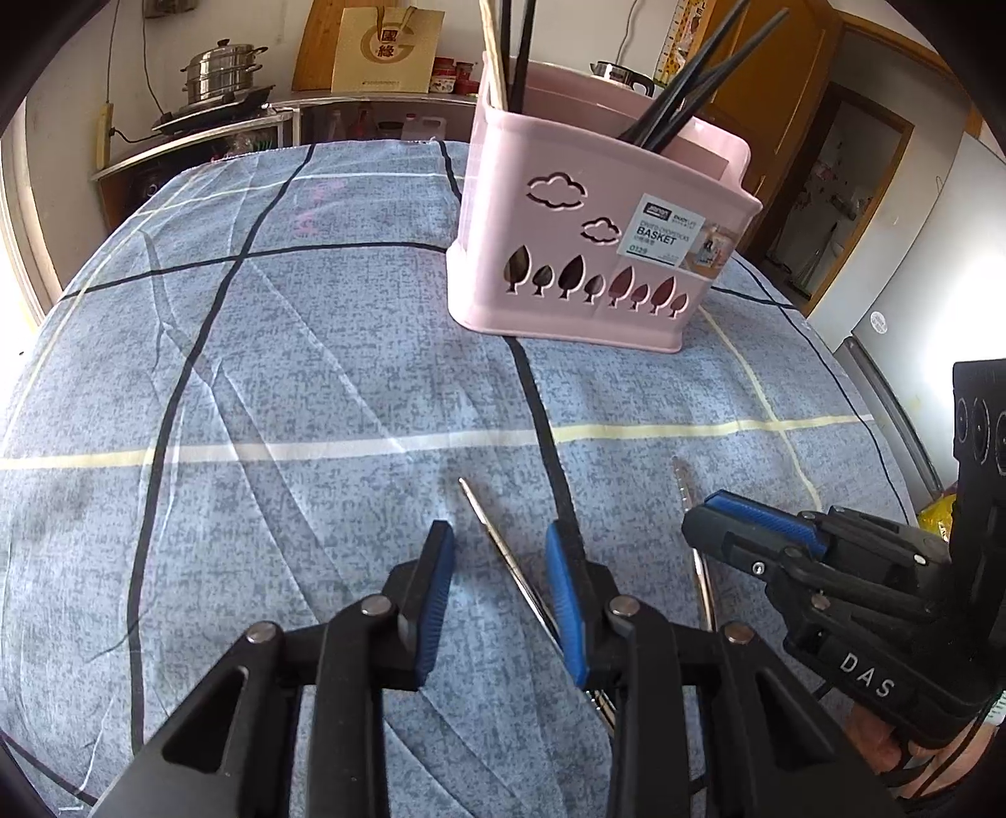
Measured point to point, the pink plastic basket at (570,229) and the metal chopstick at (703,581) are 16.0 centimetres apart.
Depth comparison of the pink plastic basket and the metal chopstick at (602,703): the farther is the pink plastic basket.
